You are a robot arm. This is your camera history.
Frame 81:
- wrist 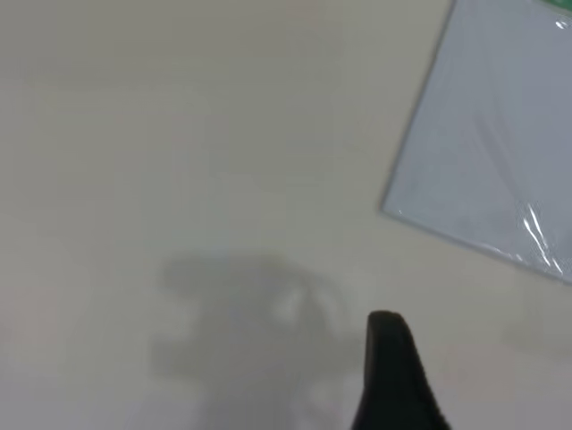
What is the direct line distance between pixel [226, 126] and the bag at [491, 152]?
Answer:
9 inches
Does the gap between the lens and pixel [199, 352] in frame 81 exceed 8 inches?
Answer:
yes
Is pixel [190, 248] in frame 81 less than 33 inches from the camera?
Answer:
yes
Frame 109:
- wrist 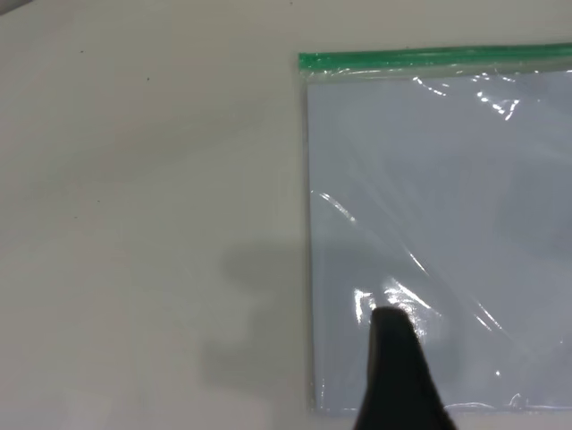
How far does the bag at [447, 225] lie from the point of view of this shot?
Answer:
14 inches
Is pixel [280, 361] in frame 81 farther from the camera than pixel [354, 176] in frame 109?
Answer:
yes
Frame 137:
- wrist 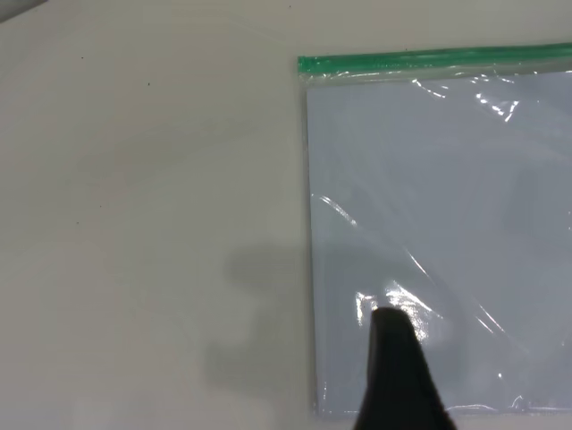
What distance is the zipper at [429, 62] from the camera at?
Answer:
15 inches
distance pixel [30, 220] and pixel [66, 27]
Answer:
6 inches
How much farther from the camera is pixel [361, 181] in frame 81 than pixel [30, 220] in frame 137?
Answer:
3 inches
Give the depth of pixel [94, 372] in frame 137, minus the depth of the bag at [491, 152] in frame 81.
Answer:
-4 inches
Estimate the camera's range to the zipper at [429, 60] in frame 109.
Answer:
15 inches
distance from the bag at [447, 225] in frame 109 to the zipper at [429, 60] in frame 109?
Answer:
4 inches
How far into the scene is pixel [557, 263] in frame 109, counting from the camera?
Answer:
14 inches
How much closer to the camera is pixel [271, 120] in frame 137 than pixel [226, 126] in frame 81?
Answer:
3 inches
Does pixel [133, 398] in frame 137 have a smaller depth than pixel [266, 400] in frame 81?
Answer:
yes
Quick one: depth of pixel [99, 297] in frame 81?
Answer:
17 inches
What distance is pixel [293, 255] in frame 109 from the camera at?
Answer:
14 inches
